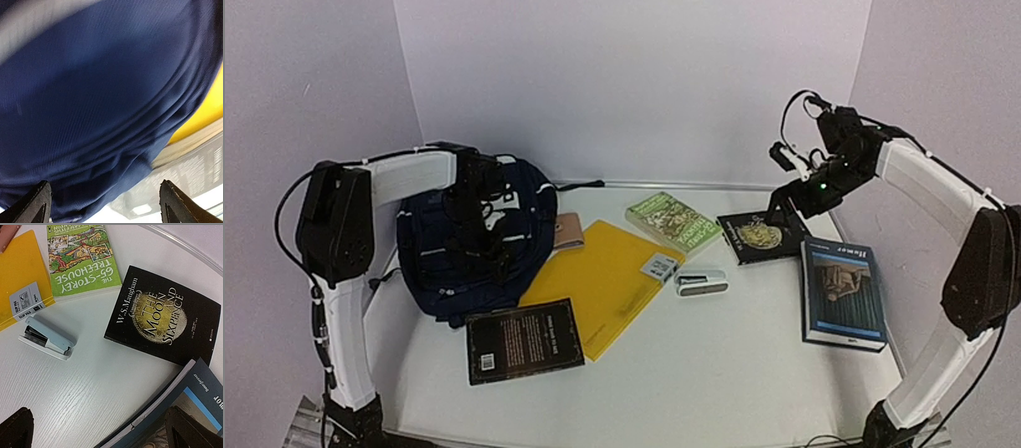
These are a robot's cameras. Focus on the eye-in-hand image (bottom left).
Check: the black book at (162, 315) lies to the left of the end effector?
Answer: No
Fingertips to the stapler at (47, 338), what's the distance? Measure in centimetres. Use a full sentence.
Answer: Distance from the claw tips to the stapler at (47, 338) is estimated at 22.3 centimetres.
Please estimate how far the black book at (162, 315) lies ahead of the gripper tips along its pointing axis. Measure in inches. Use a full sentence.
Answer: Along where the gripper points, the separation between its tips and the black book at (162, 315) is 8.1 inches.
